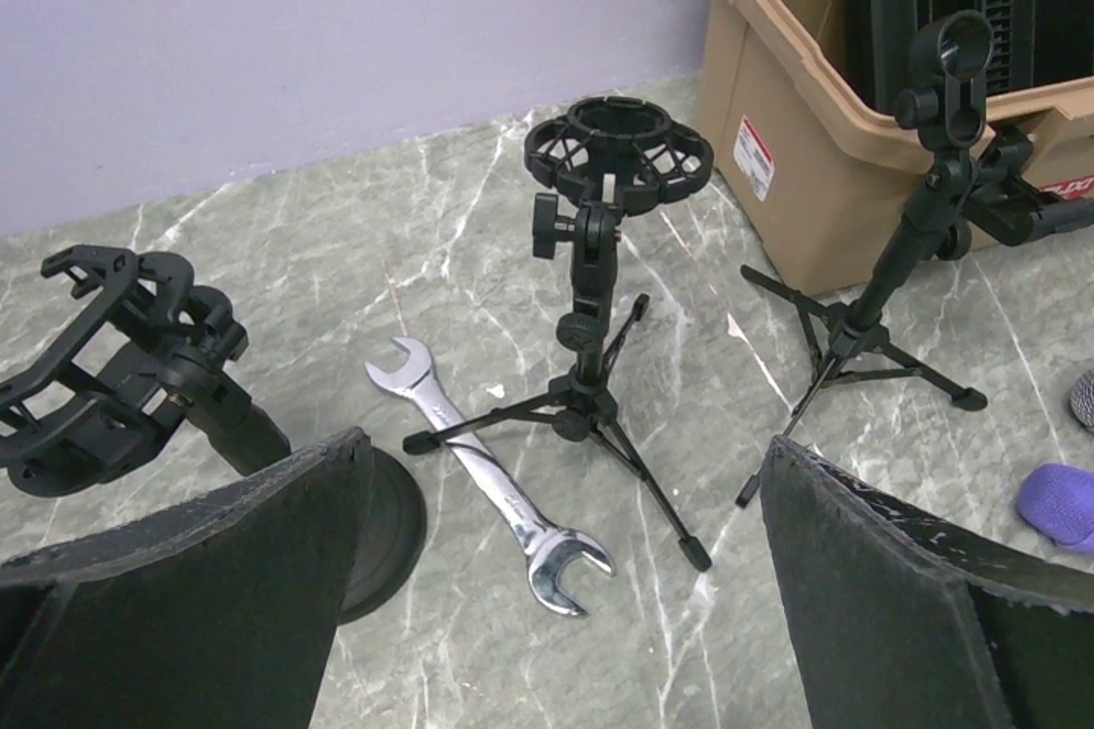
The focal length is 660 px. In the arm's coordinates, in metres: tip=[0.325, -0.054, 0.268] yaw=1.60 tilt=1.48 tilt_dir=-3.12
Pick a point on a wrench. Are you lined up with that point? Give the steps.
Wrench: pixel (553, 545)
Spot straight below the gripper: (571, 659)
Error right in the picture ≈ -0.012 m
Error up in the picture ≈ 0.061 m
Picture right, in the arm's axes = (cos(yaw), sin(yaw)) = (cos(1.60), sin(1.60)) = (-0.029, 1.000)
Picture up, in the arm's axes = (-sin(yaw), cos(yaw)) = (-1.000, -0.029)
Move = error right × picture right + error up × picture up = -0.012 × (-0.029, 1.000) + 0.061 × (-1.000, -0.029) = (-0.061, -0.014) m
New position = tip + move = (0.325, -0.054) + (-0.061, -0.014) = (0.264, -0.068) m
Distance to move = √((-0.061)² + (-0.014)²) = 0.063 m
Lined up (within 0.02 m)? 0.063 ≥ 0.02, so no
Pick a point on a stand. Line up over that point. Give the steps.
Stand: pixel (625, 160)
Spot straight below the gripper: (571, 659)
Error right in the picture ≈ 0.022 m
Error up in the picture ≈ 0.192 m
Picture right, in the arm's axes = (cos(yaw), sin(yaw)) = (cos(1.60), sin(1.60)) = (-0.029, 1.000)
Picture up, in the arm's axes = (-sin(yaw), cos(yaw)) = (-1.000, -0.029)
Move = error right × picture right + error up × picture up = 0.022 × (-0.029, 1.000) + 0.192 × (-1.000, -0.029) = (-0.193, 0.016) m
New position = tip + move = (0.325, -0.054) + (-0.193, 0.016) = (0.132, -0.038) m
Distance to move = √((-0.193)² + 0.016²) = 0.194 m
Lined up already (within 0.02 m)? 0.194 ≥ 0.02, so no
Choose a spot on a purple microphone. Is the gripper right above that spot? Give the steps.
Purple microphone: pixel (1071, 501)
Spot straight below the gripper: (571, 659)
Error right in the picture ≈ 0.289 m
Error up in the picture ≈ 0.082 m
Picture right, in the arm's axes = (cos(yaw), sin(yaw)) = (cos(1.60), sin(1.60)) = (-0.029, 1.000)
Picture up, in the arm's axes = (-sin(yaw), cos(yaw)) = (-1.000, -0.029)
Move = error right × picture right + error up × picture up = 0.289 × (-0.029, 1.000) + 0.082 × (-1.000, -0.029) = (-0.090, 0.287) m
New position = tip + move = (0.325, -0.054) + (-0.090, 0.287) = (0.235, 0.233) m
Distance to move = √((-0.090)² + 0.287²) = 0.301 m
Lined up (within 0.02 m)? 0.301 ≥ 0.02, so no
